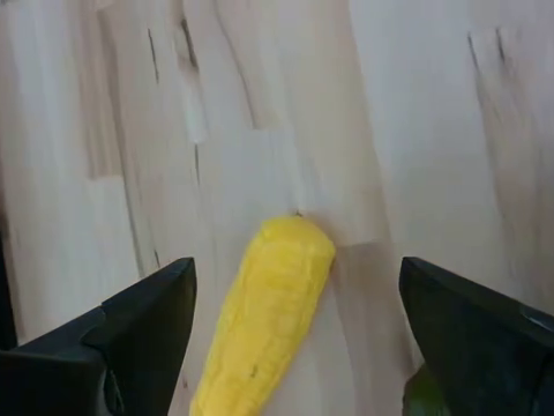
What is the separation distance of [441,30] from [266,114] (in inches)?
3.25

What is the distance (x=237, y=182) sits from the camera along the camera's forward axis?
0.183m

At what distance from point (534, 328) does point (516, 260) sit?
0.101 m

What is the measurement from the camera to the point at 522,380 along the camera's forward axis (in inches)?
2.50

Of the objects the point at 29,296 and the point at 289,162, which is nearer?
the point at 289,162

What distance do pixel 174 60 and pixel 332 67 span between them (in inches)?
3.21

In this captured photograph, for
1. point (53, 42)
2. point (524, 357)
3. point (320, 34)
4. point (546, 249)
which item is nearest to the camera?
point (524, 357)

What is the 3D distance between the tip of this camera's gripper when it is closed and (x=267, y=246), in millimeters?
33

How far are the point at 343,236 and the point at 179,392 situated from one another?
0.389ft

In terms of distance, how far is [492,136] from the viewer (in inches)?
6.08

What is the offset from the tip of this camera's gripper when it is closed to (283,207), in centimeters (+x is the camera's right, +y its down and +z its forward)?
(-0.3, -2.1, 6.8)

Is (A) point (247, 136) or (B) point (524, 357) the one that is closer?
(B) point (524, 357)

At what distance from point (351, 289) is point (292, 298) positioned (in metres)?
0.040

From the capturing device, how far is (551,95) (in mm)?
149

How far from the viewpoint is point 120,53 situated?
199 mm

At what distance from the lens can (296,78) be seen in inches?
6.88

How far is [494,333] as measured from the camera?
0.228 feet

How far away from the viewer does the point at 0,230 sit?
22.3 cm

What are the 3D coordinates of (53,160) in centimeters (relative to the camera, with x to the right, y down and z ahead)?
(-13.0, -2.8, 21.2)

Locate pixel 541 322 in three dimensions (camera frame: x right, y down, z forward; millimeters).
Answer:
(47, 21, 68)

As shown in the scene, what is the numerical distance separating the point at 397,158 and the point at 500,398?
0.111 meters

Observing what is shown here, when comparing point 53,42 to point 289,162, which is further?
point 53,42

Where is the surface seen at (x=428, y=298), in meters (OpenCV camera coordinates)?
(0.037, 0.022, 0.091)

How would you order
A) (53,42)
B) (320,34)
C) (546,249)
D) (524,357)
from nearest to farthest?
(524,357) → (546,249) → (320,34) → (53,42)

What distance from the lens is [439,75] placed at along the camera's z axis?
0.159 metres

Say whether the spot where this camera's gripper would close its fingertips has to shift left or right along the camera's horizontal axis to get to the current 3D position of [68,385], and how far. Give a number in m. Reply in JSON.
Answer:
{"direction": "left", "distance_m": 0.034}

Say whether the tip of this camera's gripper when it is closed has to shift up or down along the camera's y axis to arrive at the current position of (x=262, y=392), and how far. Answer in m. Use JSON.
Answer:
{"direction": "down", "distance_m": 0.055}
